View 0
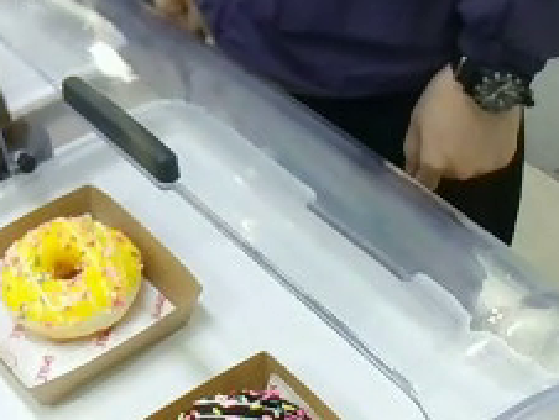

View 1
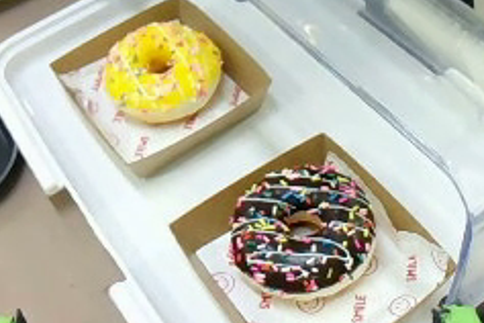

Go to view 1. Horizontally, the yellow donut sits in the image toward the left.
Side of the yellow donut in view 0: left.
